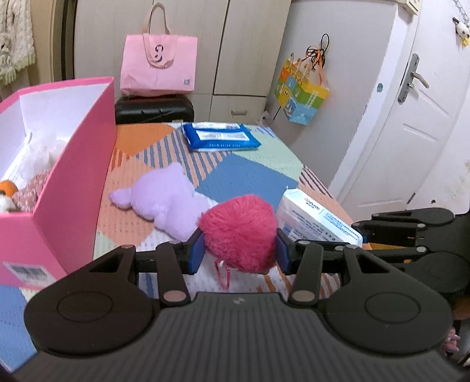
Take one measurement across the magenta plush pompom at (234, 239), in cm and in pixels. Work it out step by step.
Physical span ≈ 4.8 cm
Opposite edges: (209, 249), (277, 224)
Span in the image = √((277 − 209)² + (249 − 224)²) = 72 px
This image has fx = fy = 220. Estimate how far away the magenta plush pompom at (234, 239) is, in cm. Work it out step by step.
Distance from the camera = focal length × physical span ÷ span in the image = 220 × 4.8 ÷ 72 = 14.7 cm
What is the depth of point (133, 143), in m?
0.34
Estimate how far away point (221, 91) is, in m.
1.10
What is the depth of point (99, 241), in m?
0.19
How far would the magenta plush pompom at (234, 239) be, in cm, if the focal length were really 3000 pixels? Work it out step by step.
Distance from the camera = focal length × physical span ÷ span in the image = 3000 × 4.8 ÷ 72 = 200.0 cm
